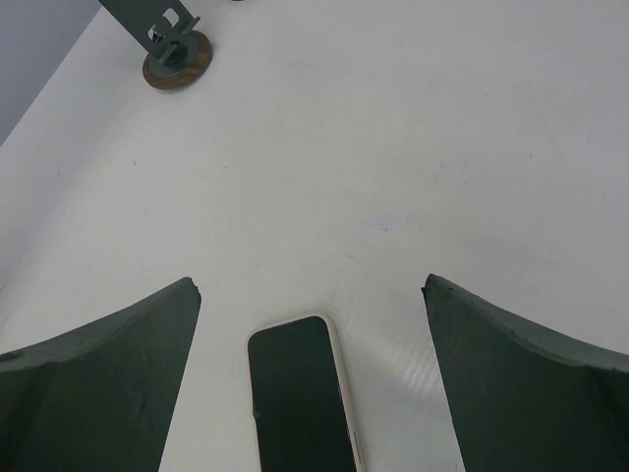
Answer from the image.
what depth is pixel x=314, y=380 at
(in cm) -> 27.8
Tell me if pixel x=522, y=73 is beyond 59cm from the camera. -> No
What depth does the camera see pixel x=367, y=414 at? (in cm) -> 26.8
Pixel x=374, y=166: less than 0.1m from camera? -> No
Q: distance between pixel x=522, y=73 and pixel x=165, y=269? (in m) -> 0.370
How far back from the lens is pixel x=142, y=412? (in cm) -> 10.2
